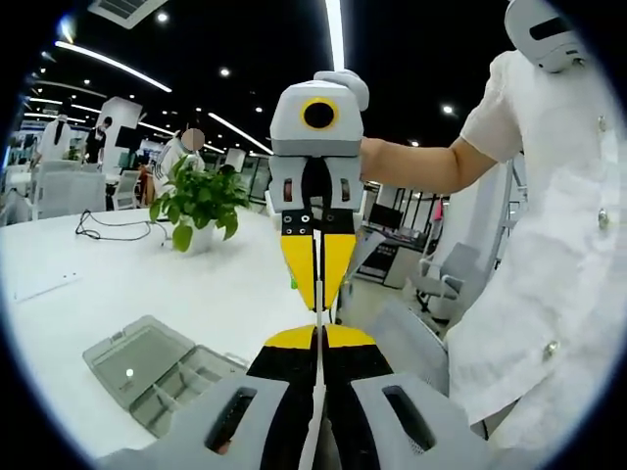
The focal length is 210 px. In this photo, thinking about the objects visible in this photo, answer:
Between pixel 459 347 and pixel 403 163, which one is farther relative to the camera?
pixel 403 163

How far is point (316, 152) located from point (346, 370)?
0.16 metres

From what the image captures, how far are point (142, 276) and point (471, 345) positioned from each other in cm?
62.8

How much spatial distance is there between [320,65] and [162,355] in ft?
11.36

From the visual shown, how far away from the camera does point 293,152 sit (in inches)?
6.63

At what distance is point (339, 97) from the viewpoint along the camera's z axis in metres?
0.13

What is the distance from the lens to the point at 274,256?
856 mm

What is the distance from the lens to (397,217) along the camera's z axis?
11.171 ft

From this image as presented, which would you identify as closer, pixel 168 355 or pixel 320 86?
pixel 320 86

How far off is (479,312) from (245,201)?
0.70m

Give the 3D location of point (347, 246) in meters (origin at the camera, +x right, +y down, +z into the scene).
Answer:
(0.019, 0.008, 0.131)

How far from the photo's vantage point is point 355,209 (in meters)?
0.15

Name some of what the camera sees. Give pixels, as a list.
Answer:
- box (158,365)

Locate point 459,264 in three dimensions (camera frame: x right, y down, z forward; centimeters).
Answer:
(141.3, 30.6, 168.3)

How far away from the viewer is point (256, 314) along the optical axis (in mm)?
418

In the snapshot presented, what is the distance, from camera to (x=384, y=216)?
3.44 meters

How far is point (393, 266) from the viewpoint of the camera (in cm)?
279.6

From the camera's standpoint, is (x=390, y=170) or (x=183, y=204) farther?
(x=183, y=204)
